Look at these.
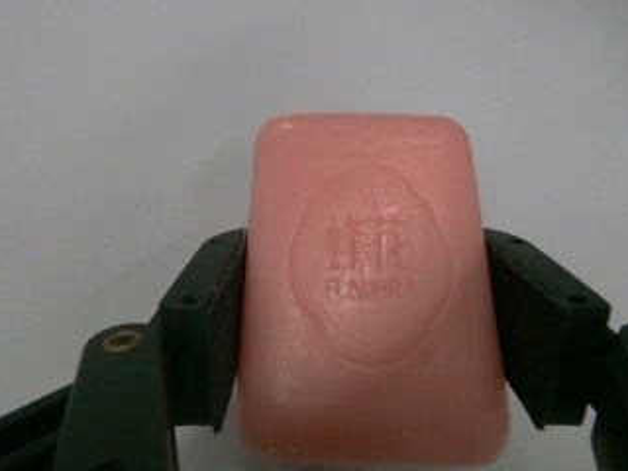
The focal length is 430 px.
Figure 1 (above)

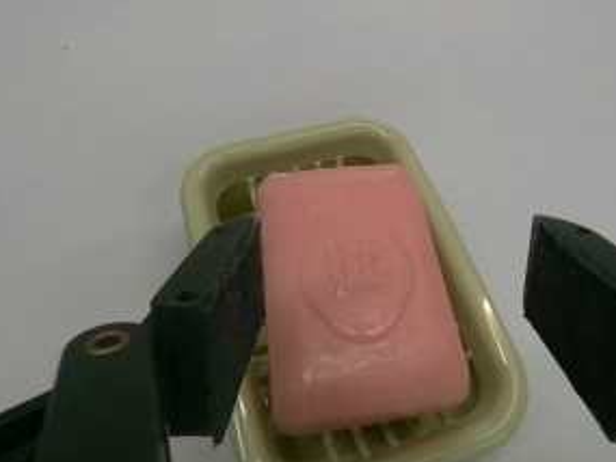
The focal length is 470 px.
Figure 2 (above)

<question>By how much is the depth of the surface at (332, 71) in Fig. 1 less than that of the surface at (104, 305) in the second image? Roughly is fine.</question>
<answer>1 inch.</answer>
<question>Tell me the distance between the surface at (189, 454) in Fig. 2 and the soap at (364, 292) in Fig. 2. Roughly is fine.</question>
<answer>3 inches.</answer>
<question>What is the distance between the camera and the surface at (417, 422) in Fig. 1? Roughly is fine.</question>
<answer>3 inches.</answer>
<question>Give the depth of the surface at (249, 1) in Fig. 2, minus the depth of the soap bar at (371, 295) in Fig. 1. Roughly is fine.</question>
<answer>7 inches.</answer>
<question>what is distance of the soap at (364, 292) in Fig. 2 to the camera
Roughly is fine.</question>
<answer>5 inches.</answer>
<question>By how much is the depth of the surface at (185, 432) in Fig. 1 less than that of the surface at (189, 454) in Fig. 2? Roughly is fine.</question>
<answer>2 inches.</answer>
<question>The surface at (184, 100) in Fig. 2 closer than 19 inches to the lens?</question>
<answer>Yes.</answer>
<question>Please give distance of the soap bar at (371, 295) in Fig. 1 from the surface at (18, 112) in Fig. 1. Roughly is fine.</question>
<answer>5 inches.</answer>
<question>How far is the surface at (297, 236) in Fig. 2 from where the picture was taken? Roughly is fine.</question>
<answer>5 inches.</answer>
